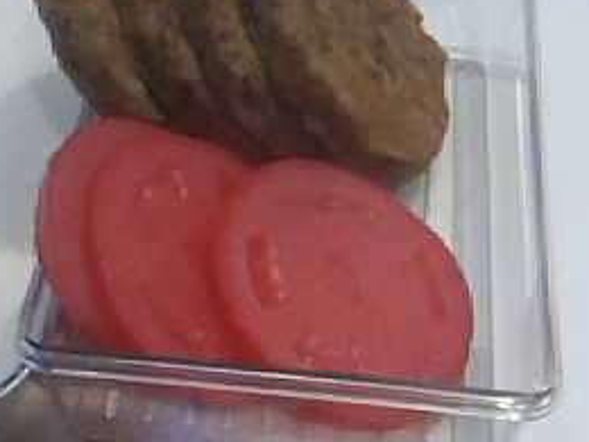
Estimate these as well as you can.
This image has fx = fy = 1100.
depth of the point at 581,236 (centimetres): 36.4
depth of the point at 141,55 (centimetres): 32.4
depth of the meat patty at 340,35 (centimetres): 35.0
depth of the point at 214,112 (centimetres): 32.9
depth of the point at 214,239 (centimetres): 30.3
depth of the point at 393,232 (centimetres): 33.2
